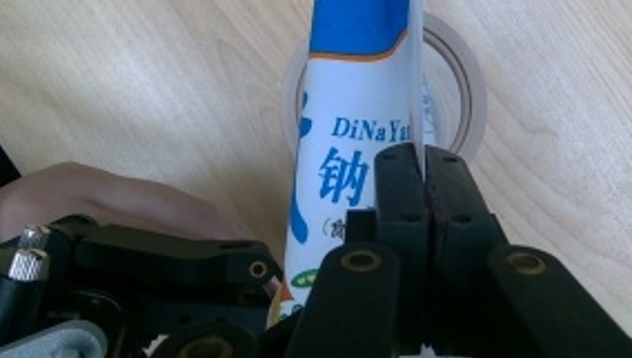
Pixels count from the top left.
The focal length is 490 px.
Query: Tell me how far it is between the spot at pixel (10, 274) and the spot at pixel (243, 263). Measure in inches.
Result: 2.2 inches.
Query: Give the 3D distance separating the spot at pixel (265, 179) and the spot at pixel (455, 36). Measure in inches.
Result: 5.5 inches.
Query: I'd like the distance from the camera to the spot at pixel (10, 274). Measure in inches.
Result: 4.5 inches.
Query: If I'm looking through this camera, how far away is the spot at pixel (619, 183), in inches?
Result: 10.1 inches.
Query: does the spot at pixel (521, 341) exceed 1 inch in distance from the camera
Result: Yes.
Query: In this picture, how far from the camera is the spot at pixel (243, 263), in inches?
Result: 5.8 inches.
Query: Can you tell how far the spot at pixel (67, 143) is from the camera, in inches?
Result: 11.7 inches.
